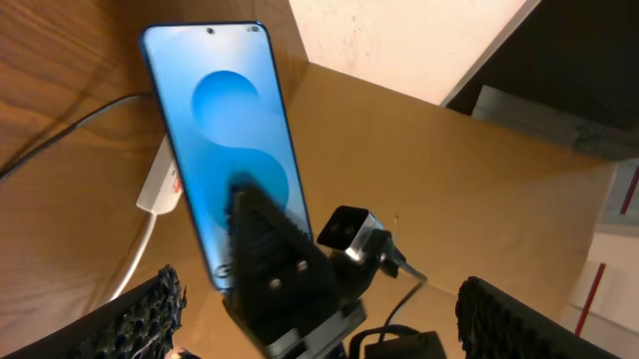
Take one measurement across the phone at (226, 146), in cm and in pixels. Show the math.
Real size ≈ 6.9 cm
Endpoints: (177, 161), (288, 128)
Size in the image = sqrt((288 - 177)^2 + (161 - 128)^2) = 116 px
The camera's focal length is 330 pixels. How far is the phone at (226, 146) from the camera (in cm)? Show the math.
Distance from the camera = focal length * real size / size in the image = 330 * 6.9 / 116 = 19.6 cm
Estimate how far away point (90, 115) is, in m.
0.30
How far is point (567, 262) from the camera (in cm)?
70.0
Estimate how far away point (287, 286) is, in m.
0.18
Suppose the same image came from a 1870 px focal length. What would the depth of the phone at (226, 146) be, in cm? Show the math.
Distance from the camera = focal length * real size / size in the image = 1870 * 6.9 / 116 = 111.2 cm
